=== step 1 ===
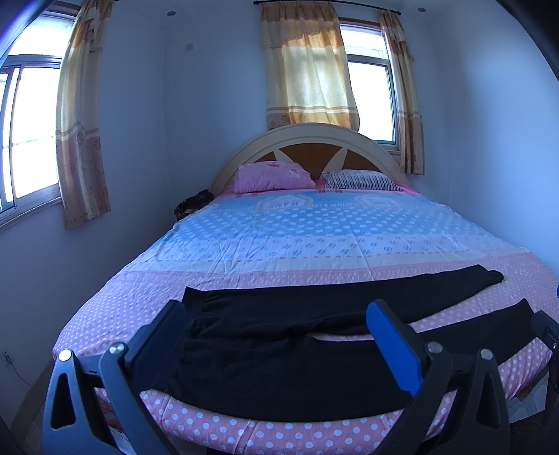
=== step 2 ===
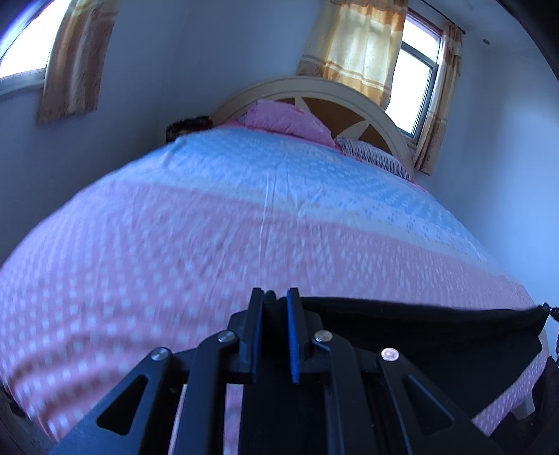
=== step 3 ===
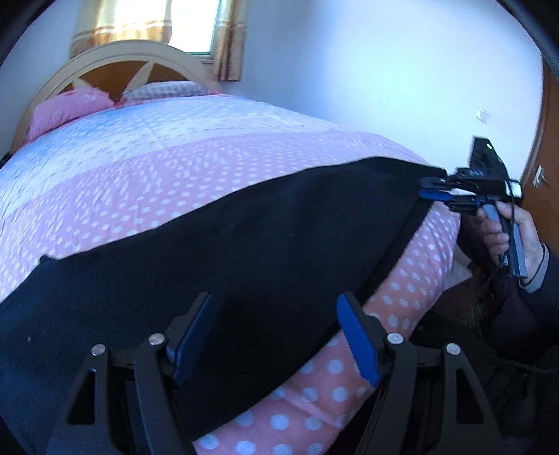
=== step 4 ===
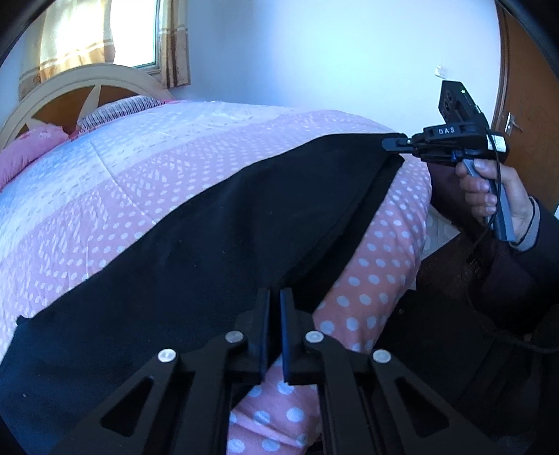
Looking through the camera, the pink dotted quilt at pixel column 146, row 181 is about 0.28 m away.
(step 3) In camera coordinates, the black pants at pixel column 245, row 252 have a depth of 0.16 m.
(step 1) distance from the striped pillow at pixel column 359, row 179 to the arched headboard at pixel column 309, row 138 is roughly 0.58 m
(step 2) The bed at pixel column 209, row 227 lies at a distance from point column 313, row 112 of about 1.66 m.
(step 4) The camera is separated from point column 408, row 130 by 1.15 m.
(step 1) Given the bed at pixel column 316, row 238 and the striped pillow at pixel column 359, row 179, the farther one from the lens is the striped pillow.
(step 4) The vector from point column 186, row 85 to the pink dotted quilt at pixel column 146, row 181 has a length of 1.94 m.
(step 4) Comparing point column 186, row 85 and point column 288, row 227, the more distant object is point column 186, row 85.
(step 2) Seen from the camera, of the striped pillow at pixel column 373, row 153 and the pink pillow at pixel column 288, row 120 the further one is the striped pillow.
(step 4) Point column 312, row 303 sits 0.15 m from the camera.
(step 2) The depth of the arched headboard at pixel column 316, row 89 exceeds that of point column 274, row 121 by 0.24 m.
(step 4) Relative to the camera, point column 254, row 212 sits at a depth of 0.20 m.
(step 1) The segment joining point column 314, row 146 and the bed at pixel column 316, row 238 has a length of 1.35 m.
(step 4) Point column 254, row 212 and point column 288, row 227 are 0.03 m apart.
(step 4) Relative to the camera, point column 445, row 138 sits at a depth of 0.17 m.
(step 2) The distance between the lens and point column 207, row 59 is 1.37 m.
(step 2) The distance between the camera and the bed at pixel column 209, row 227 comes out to 0.29 m.
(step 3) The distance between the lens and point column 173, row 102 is 0.88 m.
